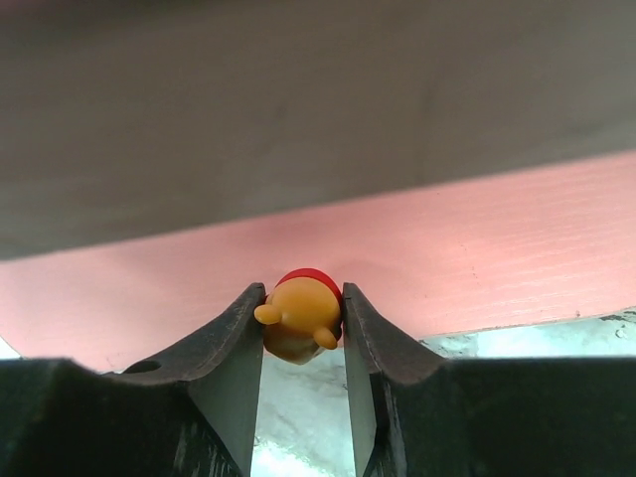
fingertip distance (the orange-brown figurine) (centimeters): 2.5
